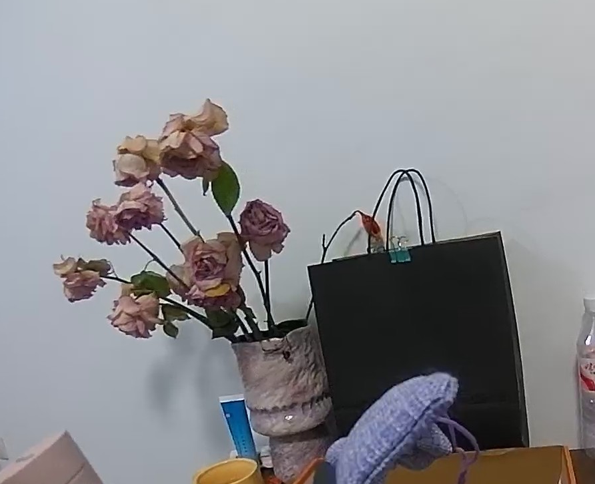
the lilac knitted pouch seen at (393, 436) depth estimate - 10.4 centimeters
pixel (9, 446) depth estimate - 135.2 centimeters
pixel (253, 293) depth estimate - 81.6 centimeters
